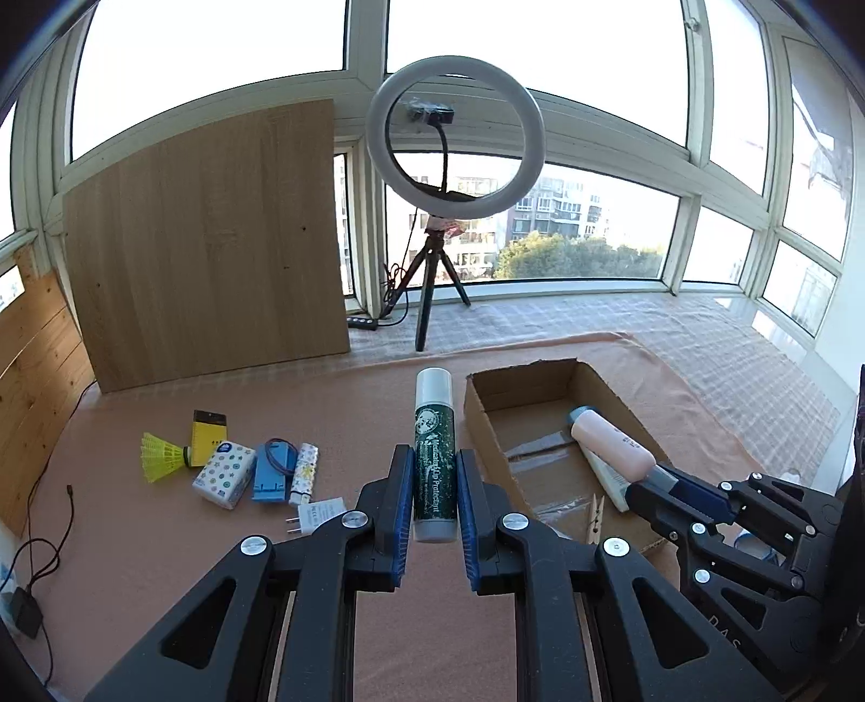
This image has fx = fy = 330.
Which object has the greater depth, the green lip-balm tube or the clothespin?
clothespin
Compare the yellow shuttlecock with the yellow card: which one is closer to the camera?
yellow shuttlecock
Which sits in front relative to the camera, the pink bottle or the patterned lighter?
pink bottle
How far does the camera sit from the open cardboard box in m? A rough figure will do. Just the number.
0.35
